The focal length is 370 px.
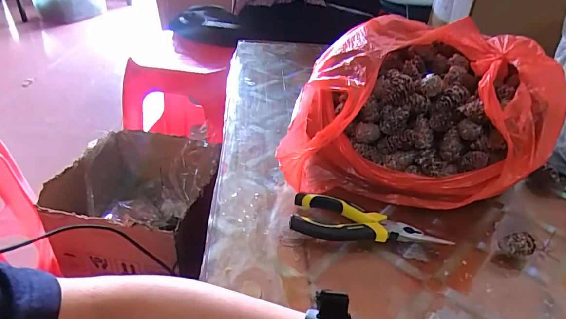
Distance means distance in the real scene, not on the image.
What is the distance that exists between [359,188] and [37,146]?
1460 mm

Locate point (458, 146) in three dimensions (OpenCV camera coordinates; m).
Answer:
(0.182, -0.013, 0.386)

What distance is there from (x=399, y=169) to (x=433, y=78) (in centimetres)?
10.3

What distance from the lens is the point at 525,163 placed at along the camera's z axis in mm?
344

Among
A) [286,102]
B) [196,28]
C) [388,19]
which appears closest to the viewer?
[388,19]

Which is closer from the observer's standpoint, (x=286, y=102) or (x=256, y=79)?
(x=286, y=102)

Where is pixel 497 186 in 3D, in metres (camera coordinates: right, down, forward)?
(0.206, 0.026, 0.357)

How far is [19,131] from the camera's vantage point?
1.480 m

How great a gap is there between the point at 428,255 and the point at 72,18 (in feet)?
9.145

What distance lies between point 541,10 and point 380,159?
1.895 ft

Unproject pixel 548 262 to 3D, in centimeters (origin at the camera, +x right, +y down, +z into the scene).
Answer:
(26.5, 10.3, 37.2)

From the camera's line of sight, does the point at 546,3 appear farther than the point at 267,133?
Yes

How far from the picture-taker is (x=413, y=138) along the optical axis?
39.1 centimetres

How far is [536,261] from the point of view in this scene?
1.221ft

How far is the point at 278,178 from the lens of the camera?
1.481ft

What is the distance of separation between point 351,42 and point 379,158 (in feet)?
0.483

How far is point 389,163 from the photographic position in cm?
39.5

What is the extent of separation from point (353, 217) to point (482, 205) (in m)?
0.159

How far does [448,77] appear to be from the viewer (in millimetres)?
431

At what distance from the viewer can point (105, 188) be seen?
0.929m

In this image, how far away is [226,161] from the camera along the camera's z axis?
47.1 centimetres

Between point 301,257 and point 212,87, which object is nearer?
point 301,257

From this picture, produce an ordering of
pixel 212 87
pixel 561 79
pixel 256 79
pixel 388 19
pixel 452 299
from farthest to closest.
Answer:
pixel 212 87 → pixel 256 79 → pixel 388 19 → pixel 561 79 → pixel 452 299
